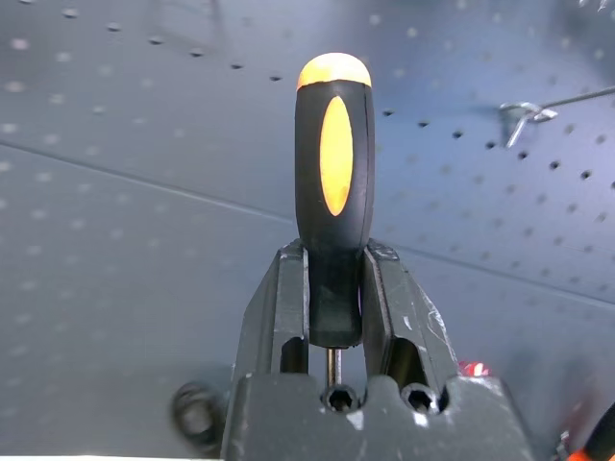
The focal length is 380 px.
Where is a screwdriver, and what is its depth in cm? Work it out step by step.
Pixel: (333, 193)
Edges: (297, 218), (371, 218)
Size in the image = 371 - 297 = 74 px
Real size ≈ 2.2 cm
Distance = focal length × real size / size in the image = 380 × 2.2 / 74 = 11.3 cm
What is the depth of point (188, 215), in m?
0.24
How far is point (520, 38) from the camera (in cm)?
23.8
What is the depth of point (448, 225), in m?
0.26
